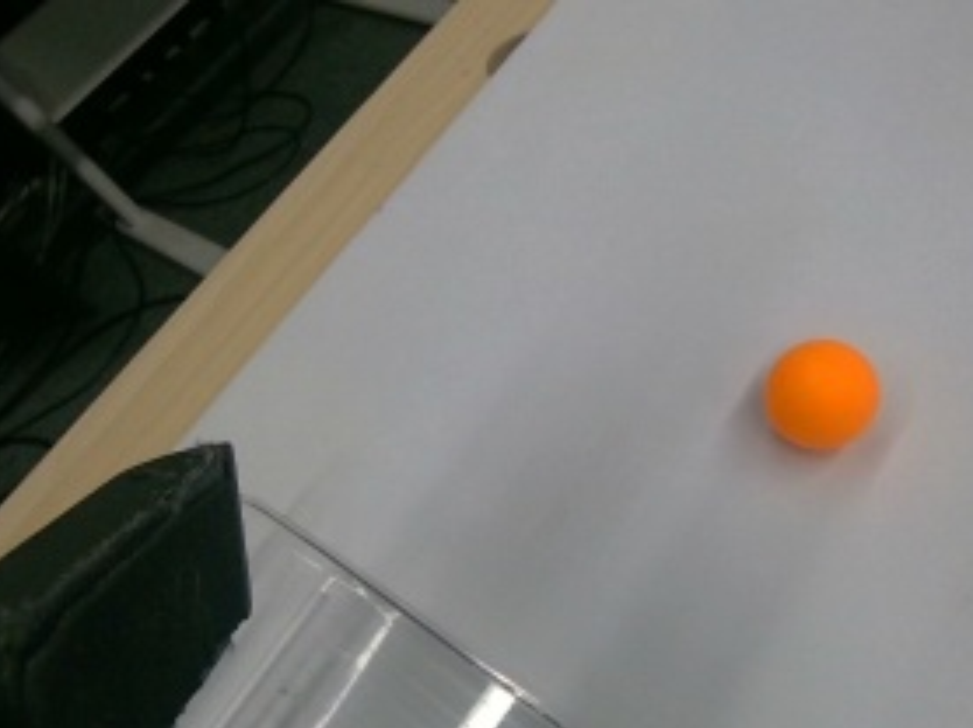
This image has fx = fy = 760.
Prompt: Find the true width of the ball @ (827, 393). Answer in cm. Return JSON.
Response: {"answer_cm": 4.0}

